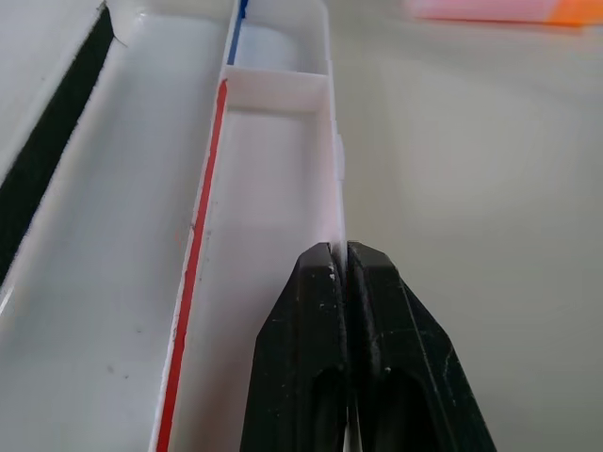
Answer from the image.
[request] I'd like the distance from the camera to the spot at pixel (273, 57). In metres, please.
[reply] I'd say 0.154 metres.
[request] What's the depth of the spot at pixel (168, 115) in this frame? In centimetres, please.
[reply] Roughly 13.1 centimetres from the viewpoint.
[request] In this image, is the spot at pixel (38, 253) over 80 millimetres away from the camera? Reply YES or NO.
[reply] YES
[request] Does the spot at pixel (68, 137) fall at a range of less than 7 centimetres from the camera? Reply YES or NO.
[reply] NO
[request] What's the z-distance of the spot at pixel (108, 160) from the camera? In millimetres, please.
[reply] About 117 millimetres.
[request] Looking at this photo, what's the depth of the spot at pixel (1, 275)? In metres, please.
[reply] About 0.093 metres from the camera.
